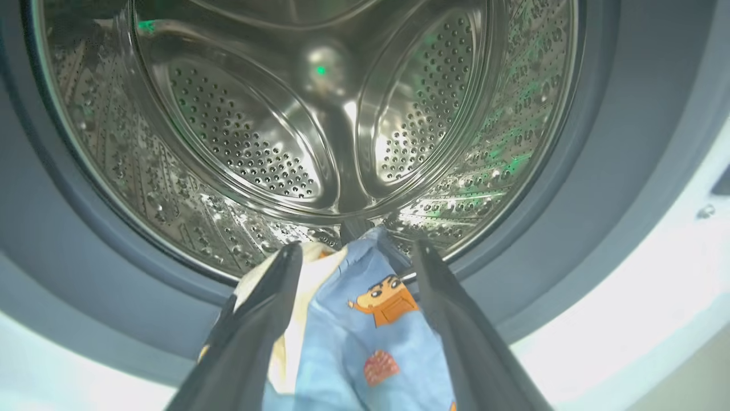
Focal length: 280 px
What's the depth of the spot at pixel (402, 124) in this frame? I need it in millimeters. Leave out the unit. 407
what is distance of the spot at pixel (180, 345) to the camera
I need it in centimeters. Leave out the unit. 16.2
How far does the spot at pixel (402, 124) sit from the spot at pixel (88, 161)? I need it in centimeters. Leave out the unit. 34.2
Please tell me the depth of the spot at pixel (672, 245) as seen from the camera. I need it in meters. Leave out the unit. 0.136
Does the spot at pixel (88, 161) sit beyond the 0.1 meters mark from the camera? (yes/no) yes
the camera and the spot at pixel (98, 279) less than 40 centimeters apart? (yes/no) yes
